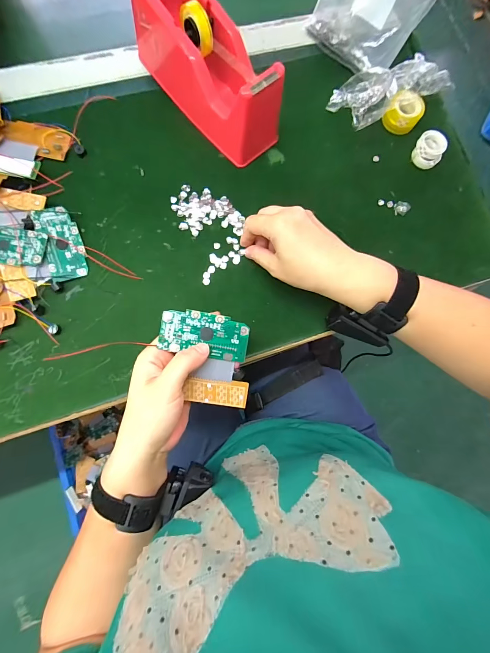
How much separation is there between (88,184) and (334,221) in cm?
31.1

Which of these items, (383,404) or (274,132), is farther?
(383,404)

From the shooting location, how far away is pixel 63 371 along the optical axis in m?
0.331

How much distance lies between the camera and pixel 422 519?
19.5 cm

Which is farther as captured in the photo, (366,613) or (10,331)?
(10,331)

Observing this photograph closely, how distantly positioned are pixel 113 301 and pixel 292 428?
0.960ft

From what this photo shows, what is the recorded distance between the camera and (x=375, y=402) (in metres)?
1.129

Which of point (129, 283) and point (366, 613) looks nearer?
point (366, 613)

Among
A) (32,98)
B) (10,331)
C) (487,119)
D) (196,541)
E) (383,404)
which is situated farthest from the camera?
(487,119)

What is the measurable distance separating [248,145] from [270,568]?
41.3 cm

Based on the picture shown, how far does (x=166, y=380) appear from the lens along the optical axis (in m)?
0.251

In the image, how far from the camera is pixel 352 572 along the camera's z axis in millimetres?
186

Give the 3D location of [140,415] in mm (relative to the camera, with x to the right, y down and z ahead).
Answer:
(-90, 77, 255)

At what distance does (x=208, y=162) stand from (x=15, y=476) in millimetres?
1371

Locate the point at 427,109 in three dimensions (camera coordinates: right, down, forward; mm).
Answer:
(247, -294, 399)

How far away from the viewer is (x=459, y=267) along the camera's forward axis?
380mm

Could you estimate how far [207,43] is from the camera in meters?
0.322

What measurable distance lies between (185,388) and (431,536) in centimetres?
21.7

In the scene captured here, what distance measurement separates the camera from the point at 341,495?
0.226 meters

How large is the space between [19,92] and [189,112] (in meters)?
0.212

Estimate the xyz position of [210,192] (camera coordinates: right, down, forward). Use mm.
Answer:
(-44, -171, 377)

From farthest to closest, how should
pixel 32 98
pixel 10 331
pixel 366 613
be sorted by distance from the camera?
pixel 32 98, pixel 10 331, pixel 366 613

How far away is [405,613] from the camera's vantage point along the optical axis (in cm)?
16.0
